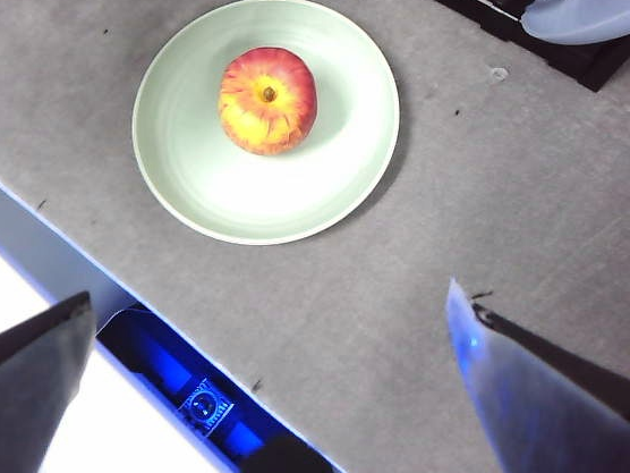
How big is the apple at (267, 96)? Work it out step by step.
True span ≈ 7.2 cm
Opposite edges: (267, 48), (267, 154)
Span in pixels = 154 - 48 = 106 px
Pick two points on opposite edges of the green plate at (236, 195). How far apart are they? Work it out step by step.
True span ≈ 20.0 cm
Opposite edges: (133, 121), (398, 121)
Span in pixels = 398 - 133 = 265 px
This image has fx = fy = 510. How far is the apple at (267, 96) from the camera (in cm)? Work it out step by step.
Distance from the camera = focal length × true span / span in pixels = 510 × 7.2 / 106 = 34.6 cm
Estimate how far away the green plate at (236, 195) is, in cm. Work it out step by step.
Distance from the camera = focal length × true span / span in pixels = 510 × 20.0 / 265 = 38.5 cm
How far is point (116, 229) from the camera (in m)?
0.394
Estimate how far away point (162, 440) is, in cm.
33.8
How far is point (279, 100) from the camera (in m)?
0.343
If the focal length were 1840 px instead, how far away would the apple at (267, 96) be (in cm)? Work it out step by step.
Distance from the camera = focal length × true span / span in pixels = 1840 × 7.2 / 106 = 125.0 cm
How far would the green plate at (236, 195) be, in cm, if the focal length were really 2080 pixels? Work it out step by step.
Distance from the camera = focal length × true span / span in pixels = 2080 × 20.0 / 265 = 157.0 cm
